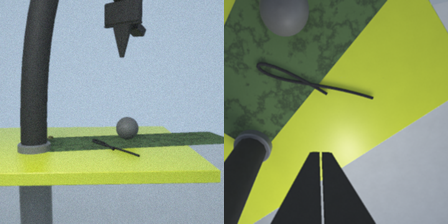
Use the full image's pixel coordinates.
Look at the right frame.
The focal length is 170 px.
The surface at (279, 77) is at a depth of 12 in.
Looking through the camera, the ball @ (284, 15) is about 8 in away.
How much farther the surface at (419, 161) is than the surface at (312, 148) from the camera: 53 in.
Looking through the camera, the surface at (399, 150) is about 66 in away.
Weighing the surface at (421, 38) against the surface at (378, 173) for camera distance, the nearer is the surface at (421, 38).
